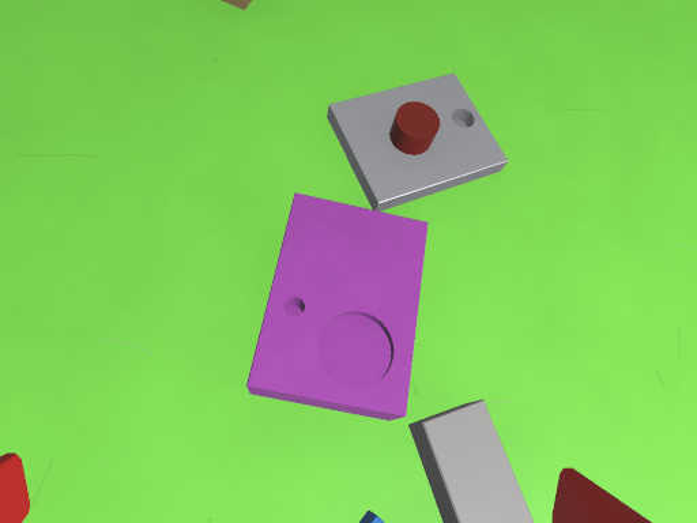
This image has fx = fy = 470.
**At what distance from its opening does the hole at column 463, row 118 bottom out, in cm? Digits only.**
1.0

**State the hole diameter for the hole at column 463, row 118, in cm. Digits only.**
1.4

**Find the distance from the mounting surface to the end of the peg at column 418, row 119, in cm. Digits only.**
1.5

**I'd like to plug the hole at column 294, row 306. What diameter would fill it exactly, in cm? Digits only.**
0.9

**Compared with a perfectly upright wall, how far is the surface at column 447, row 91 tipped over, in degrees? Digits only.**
90

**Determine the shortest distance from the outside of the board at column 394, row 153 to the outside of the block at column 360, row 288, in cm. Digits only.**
1.6

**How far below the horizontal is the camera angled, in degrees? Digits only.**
66

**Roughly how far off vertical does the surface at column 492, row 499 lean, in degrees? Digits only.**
90

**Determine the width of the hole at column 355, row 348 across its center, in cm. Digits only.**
3.4

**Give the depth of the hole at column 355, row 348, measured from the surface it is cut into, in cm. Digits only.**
0.6

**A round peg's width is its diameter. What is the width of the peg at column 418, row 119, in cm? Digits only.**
2.6

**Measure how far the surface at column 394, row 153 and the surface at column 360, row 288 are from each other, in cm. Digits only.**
9.6

